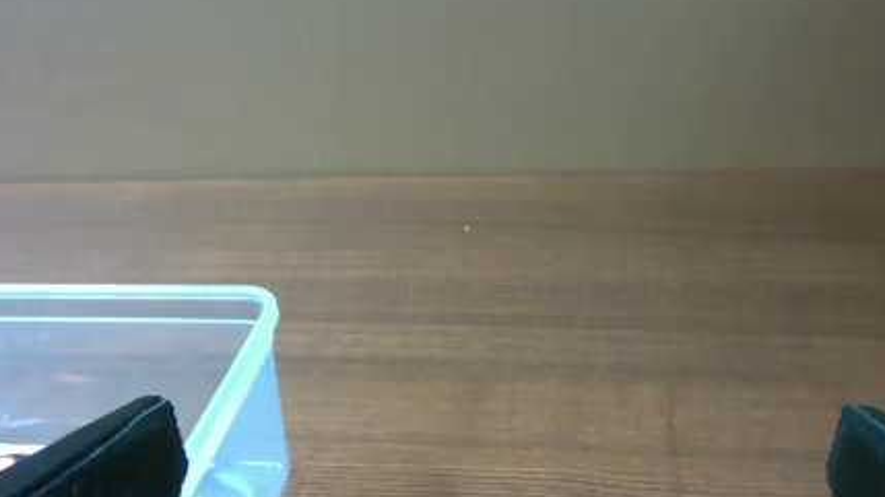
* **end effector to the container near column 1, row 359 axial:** 182 millimeters
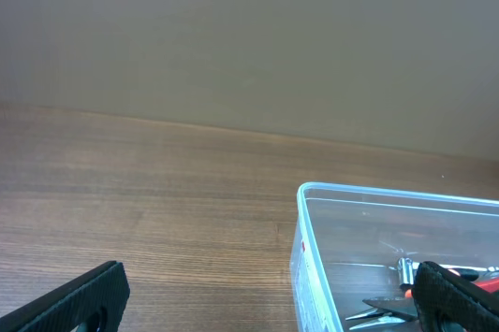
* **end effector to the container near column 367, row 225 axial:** 190 millimeters
